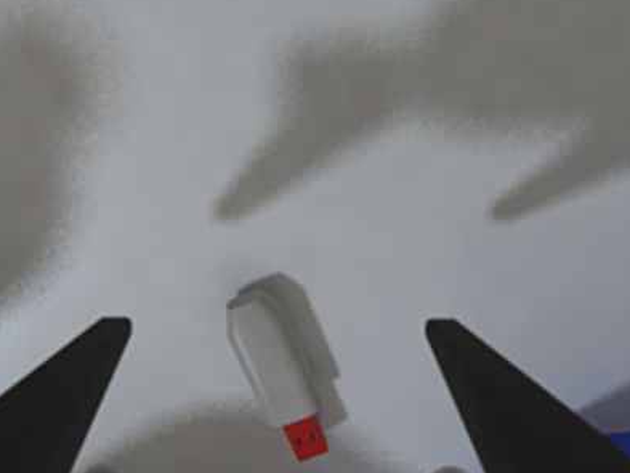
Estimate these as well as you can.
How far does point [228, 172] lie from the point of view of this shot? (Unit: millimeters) 153 mm
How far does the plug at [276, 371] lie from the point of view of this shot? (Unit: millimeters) 158 mm
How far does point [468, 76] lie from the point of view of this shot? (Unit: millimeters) 150 mm
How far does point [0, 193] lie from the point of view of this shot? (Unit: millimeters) 152 mm
